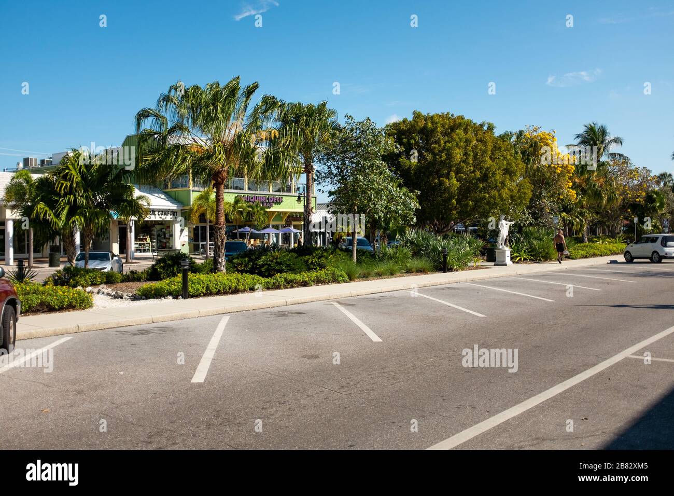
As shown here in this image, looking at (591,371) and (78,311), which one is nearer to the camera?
(591,371)

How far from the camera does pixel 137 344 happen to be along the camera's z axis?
9023 mm

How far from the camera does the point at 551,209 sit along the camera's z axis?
34625mm

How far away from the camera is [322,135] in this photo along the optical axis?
22594 millimetres

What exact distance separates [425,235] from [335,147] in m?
6.14

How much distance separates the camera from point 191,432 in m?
4.98

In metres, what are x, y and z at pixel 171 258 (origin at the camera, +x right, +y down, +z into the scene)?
(-5.51, 0.35, 18.45)

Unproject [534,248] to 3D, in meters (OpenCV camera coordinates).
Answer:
(10.72, 0.01, 30.08)

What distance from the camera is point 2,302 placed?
7805 millimetres

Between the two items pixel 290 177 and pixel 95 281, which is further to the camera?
pixel 290 177

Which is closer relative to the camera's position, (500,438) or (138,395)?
(500,438)

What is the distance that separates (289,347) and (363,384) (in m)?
2.47

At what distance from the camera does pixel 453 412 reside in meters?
5.46

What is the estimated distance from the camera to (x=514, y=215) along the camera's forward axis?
3125 cm

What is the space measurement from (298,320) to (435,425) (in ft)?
21.6

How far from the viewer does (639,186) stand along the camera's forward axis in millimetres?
46094

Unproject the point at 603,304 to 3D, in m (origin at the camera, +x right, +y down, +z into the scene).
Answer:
(6.42, 1.36, 13.38)

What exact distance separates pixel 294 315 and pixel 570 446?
8133 millimetres

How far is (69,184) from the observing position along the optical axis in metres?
16.7

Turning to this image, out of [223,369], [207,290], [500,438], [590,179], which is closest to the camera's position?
[500,438]

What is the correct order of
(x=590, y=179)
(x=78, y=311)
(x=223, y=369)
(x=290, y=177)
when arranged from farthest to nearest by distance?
(x=590, y=179), (x=290, y=177), (x=78, y=311), (x=223, y=369)

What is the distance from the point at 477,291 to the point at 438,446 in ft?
40.8

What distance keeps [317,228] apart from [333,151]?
3086cm
